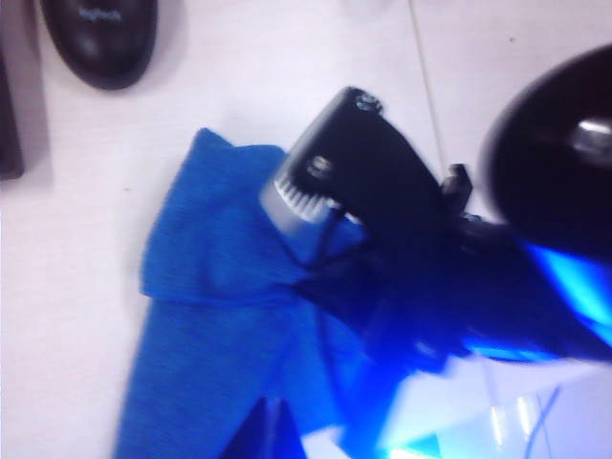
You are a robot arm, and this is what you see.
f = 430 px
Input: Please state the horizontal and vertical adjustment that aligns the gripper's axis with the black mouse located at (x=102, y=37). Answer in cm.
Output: Move the gripper 11.0 cm left and 5.6 cm up.
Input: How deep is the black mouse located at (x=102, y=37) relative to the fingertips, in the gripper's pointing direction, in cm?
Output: The black mouse located at (x=102, y=37): 19.7 cm.
